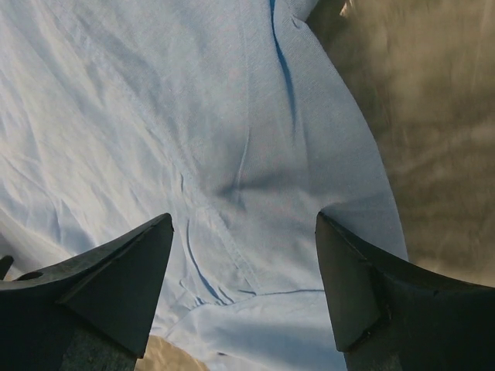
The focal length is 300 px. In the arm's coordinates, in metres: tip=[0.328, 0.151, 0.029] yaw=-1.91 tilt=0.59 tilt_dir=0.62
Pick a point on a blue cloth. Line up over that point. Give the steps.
Blue cloth: at (205, 112)
Spot straight below the gripper: (263, 200)
Offset right in the picture: about -0.035 m
Offset up in the picture: about 0.043 m
Picture right, in the arm's axes = (cos(yaw), sin(yaw)) = (cos(-1.91), sin(-1.91)) = (-0.333, -0.943)
Picture up, in the arm's axes = (-sin(yaw), cos(yaw)) = (0.943, -0.333)
Move = offset right * picture right + offset up * picture up = -0.035 * (-0.333, -0.943) + 0.043 * (0.943, -0.333) = (0.052, 0.019) m
Goal = tip + move = (0.328, 0.151) + (0.052, 0.019) = (0.380, 0.170) m
Length of the move = sqrt(0.052^2 + 0.019^2) = 0.055 m
Lined up before the move (within 0.02 m)? 0.055 >= 0.02, so no
